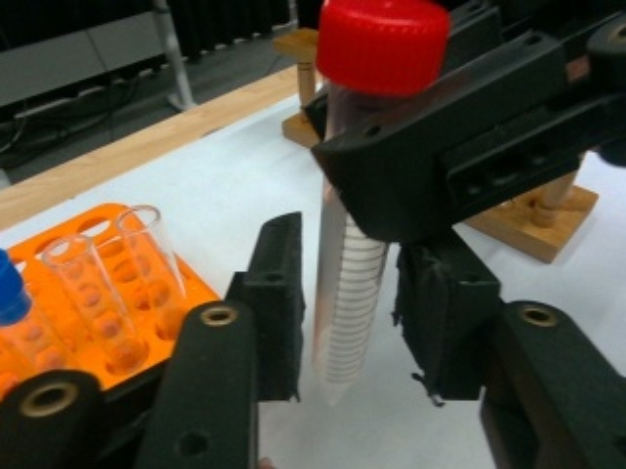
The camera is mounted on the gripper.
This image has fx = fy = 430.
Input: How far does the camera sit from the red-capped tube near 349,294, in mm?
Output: 110
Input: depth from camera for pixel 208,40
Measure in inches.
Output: 86
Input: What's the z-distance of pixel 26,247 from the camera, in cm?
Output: 22
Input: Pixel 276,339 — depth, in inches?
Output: 3
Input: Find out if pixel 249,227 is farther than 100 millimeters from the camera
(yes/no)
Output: Yes.
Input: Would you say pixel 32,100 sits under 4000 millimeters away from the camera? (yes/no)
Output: Yes.
